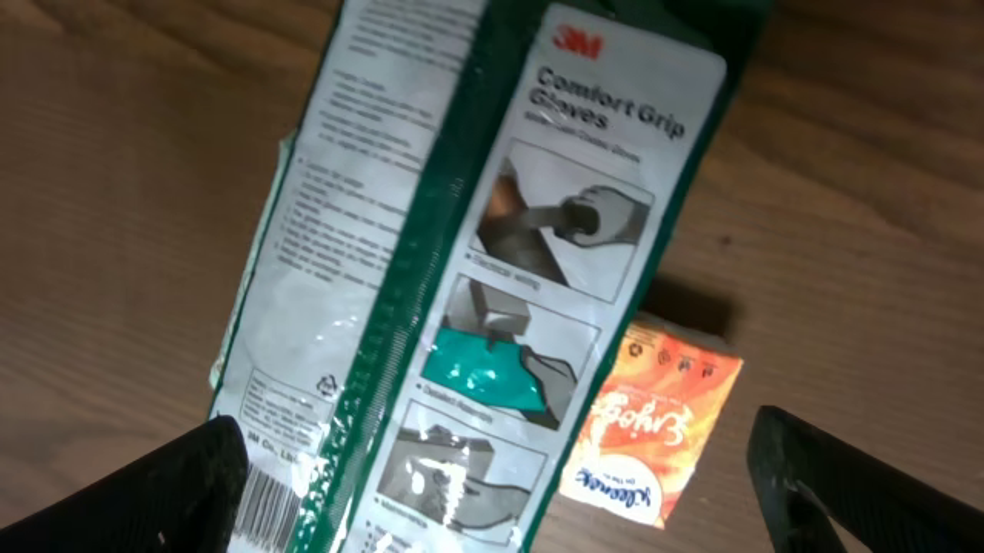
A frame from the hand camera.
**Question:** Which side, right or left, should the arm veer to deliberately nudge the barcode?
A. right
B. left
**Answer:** B. left

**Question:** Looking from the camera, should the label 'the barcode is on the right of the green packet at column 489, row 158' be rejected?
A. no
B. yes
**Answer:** B. yes

